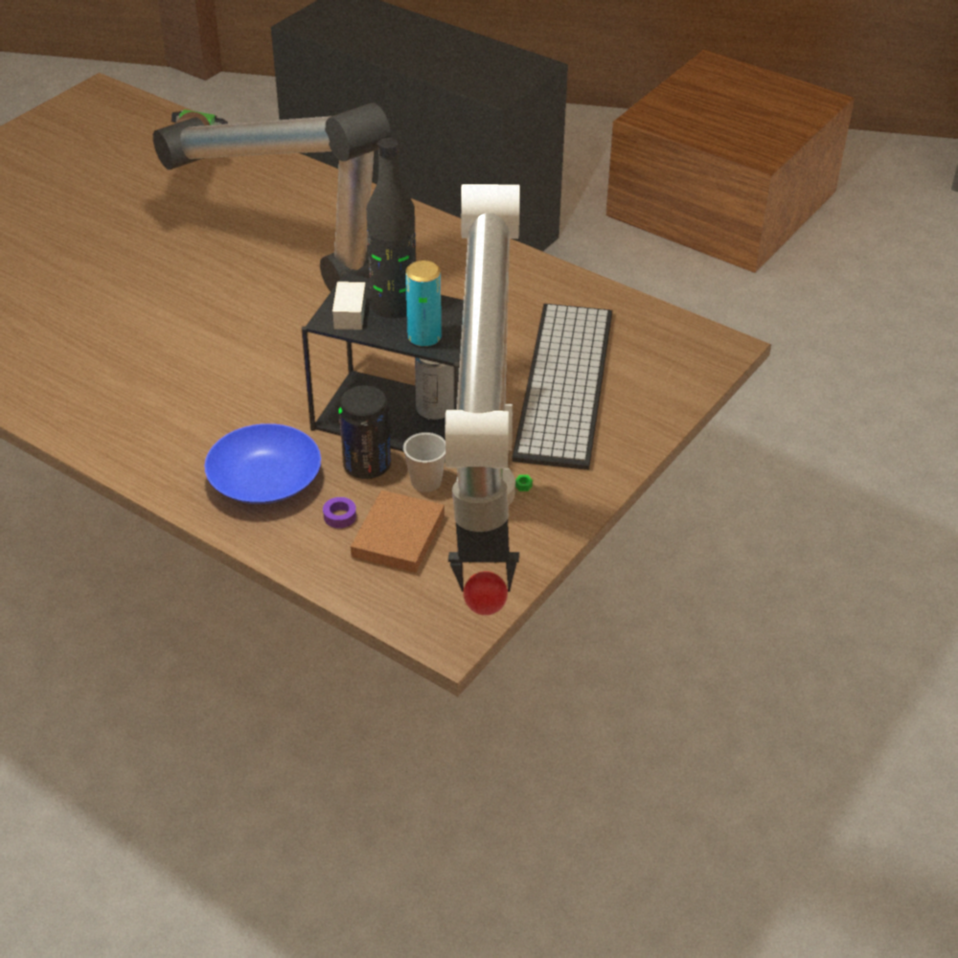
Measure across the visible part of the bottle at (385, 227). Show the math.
Physical size ~ 7.5 cm
Endpoints: (367, 229), (414, 226)
Size in pixels = sqrt((414 - 367)**2 + (229 - 226)**2) = 47 px
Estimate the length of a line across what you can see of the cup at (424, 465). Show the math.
Physical size ~ 9.6 cm
Endpoints: (424, 433), (424, 491)
Size in pixels = 491 - 433 = 58 px
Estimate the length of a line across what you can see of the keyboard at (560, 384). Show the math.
Physical size ~ 12.8 cm
Endpoints: (528, 380), (600, 391)
Size in pixels = sqrt((600 - 528)**2 + (391 - 380)**2) = 73 px
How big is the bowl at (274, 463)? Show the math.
Physical size ~ 18.6 cm
Endpoints: (205, 463), (319, 463)
Size in pixels = 319 - 205 = 114 px
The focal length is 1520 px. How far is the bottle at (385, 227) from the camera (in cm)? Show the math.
Distance = focal length * physical size / size in pixels = 1520 * 7.5 / 47 = 242.6 cm
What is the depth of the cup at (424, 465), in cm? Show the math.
Distance = focal length * physical size / size in pixels = 1520 * 9.6 / 58 = 251.6 cm
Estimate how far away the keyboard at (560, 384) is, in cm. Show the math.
Distance = focal length * physical size / size in pixels = 1520 * 12.8 / 73 = 266.5 cm
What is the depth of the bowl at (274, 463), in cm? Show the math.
Distance = focal length * physical size / size in pixels = 1520 * 18.6 / 114 = 248.0 cm
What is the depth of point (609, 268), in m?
4.28
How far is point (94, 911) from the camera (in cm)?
278.6
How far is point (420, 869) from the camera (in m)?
2.86
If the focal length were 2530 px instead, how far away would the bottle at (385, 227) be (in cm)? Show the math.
Distance = focal length * physical size / size in pixels = 2530 * 7.5 / 47 = 403.7 cm
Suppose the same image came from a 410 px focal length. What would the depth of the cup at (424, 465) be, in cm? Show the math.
Distance = focal length * physical size / size in pixels = 410 * 9.6 / 58 = 67.9 cm
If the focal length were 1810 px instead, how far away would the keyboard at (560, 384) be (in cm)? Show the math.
Distance = focal length * physical size / size in pixels = 1810 * 12.8 / 73 = 317.4 cm
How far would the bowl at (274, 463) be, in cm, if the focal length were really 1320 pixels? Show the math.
Distance = focal length * physical size / size in pixels = 1320 * 18.6 / 114 = 215.4 cm
